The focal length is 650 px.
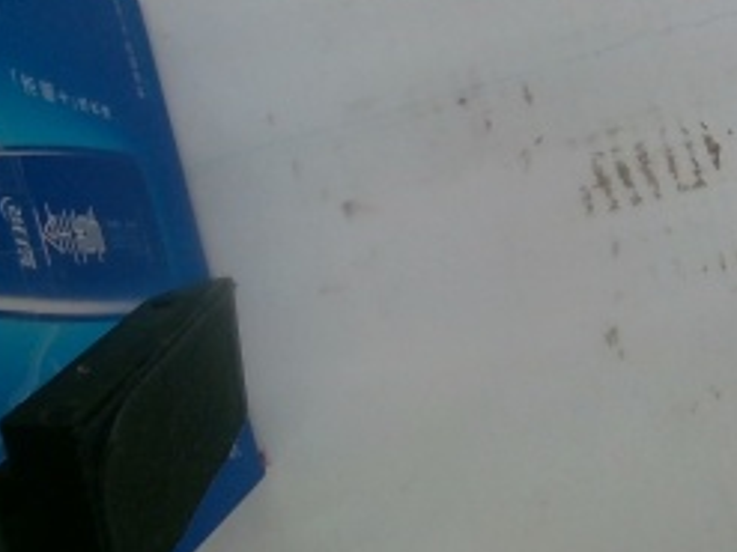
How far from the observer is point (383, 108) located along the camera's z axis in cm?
31.5

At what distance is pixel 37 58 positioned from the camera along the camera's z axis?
0.232 metres

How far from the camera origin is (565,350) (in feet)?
1.025

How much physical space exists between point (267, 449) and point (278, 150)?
14.9 cm

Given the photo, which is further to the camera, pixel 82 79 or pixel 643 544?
pixel 643 544

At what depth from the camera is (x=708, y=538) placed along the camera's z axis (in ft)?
1.017

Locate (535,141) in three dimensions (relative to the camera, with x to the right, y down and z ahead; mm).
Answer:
(82, -66, 307)

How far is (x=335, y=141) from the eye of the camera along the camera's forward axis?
31.9 centimetres

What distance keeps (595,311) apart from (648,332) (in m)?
0.029

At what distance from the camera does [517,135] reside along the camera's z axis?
0.308 m

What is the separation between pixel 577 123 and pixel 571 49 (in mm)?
36

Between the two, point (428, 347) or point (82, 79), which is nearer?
point (82, 79)

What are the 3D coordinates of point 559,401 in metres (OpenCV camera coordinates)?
(0.096, 0.062, 0.315)

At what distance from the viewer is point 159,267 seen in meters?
0.281

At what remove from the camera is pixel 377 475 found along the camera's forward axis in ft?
1.078

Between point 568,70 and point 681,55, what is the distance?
56mm

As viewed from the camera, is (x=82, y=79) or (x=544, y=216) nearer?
(x=82, y=79)

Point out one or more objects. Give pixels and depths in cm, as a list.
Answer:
- white sheet [529, 356]: 31.5 cm
- smudges [648, 168]: 30.1 cm
- box [52, 192]: 22.1 cm
